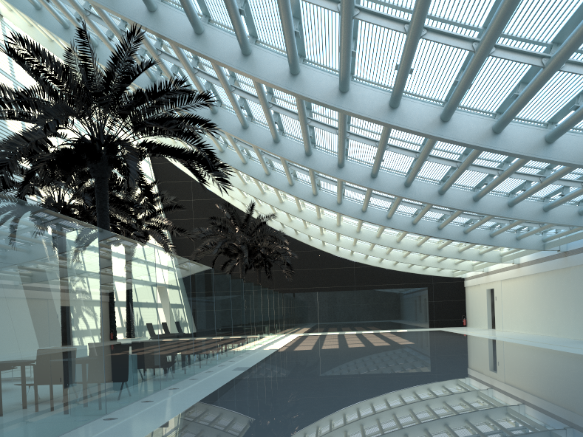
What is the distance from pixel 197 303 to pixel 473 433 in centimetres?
971

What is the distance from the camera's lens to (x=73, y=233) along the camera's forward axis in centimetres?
834

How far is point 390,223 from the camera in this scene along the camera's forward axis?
944 inches

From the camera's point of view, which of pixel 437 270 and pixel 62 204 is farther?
pixel 437 270

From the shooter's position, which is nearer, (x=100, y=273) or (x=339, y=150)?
(x=100, y=273)

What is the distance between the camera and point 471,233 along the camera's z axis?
2372 cm

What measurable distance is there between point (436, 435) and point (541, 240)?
18594 millimetres

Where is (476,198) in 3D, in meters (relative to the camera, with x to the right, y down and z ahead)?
(4.98, -0.54, 17.52)

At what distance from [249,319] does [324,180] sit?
641cm

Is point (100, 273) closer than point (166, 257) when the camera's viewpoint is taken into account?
Yes

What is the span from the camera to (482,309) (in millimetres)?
36778

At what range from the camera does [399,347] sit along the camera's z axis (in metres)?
22.7

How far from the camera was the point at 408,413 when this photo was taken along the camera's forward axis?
813 cm

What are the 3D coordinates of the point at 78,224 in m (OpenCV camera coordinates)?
(-2.76, 0.10, 8.53)

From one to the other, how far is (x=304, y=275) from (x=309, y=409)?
3382 cm

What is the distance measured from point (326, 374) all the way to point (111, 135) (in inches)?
256

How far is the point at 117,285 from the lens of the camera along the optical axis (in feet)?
32.1

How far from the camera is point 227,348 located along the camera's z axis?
19.0 meters

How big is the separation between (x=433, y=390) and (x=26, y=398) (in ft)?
20.8

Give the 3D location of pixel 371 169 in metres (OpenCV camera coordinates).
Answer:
(2.21, -1.32, 18.13)

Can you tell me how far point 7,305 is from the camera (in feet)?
21.3

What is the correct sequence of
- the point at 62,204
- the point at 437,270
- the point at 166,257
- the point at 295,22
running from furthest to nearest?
the point at 437,270 > the point at 62,204 > the point at 166,257 > the point at 295,22

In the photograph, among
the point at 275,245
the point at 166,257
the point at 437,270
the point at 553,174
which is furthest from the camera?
the point at 437,270
